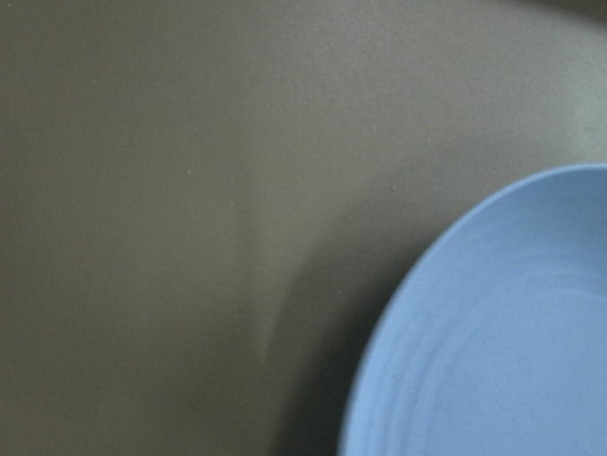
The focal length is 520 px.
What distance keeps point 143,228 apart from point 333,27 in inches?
4.04

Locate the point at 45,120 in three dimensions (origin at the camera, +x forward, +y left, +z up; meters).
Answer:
(0.162, 0.079, 0.033)

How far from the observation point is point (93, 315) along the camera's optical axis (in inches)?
6.28

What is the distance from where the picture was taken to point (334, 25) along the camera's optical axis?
19.8cm

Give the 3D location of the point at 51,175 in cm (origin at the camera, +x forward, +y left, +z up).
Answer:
(16.1, 7.7, 1.6)

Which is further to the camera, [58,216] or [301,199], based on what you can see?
[301,199]

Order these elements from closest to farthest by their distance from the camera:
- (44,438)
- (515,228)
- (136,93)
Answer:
(44,438), (136,93), (515,228)

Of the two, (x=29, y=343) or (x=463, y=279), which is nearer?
(x=29, y=343)

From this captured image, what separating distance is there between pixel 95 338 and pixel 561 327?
0.176 m

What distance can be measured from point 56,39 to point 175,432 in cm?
12.9

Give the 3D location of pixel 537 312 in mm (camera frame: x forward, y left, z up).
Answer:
(207, -94, -34)

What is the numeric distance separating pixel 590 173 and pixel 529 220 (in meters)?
0.027

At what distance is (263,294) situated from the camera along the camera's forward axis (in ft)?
0.581

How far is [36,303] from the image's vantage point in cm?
15.5

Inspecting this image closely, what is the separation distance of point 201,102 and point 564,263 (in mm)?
154

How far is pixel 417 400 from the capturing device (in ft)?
0.595

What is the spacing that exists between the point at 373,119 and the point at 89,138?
0.100 metres

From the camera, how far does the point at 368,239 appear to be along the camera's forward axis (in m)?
0.192

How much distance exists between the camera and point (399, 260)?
195 millimetres

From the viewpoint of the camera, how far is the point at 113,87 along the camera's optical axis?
0.170m

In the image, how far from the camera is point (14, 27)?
16.2 centimetres

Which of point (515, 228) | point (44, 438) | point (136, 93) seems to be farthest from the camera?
point (515, 228)

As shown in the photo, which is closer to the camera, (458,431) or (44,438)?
(44,438)
